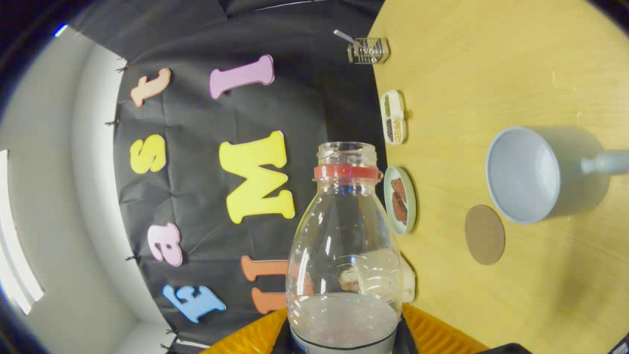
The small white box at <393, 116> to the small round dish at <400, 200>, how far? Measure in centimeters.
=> about 24.7 centimeters
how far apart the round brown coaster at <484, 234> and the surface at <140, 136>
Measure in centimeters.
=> about 136.4 centimeters
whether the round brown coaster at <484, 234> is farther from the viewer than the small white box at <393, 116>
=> no
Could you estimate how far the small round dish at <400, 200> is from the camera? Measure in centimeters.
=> about 55.7 centimeters
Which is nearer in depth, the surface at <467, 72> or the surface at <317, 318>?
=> the surface at <317, 318>
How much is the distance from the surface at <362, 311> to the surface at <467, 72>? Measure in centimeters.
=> about 37.2 centimeters
